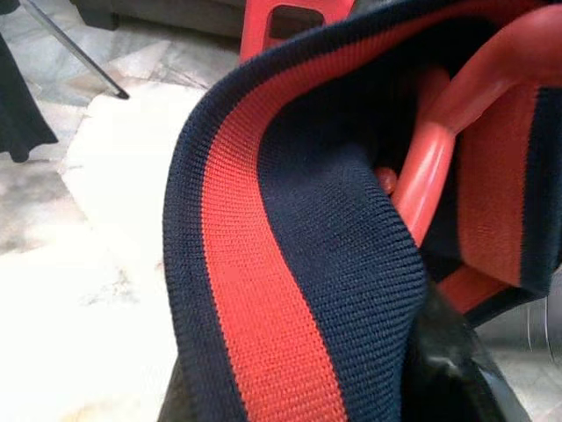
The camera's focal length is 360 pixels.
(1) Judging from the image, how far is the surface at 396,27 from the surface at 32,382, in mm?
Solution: about 851 mm
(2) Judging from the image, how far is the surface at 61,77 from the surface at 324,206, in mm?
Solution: about 1411 mm
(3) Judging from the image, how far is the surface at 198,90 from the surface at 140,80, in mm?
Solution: about 203 mm
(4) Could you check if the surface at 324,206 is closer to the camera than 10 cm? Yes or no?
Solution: yes
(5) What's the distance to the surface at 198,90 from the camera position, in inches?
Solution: about 47.6 in
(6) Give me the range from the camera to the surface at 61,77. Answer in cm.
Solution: about 118.6 cm
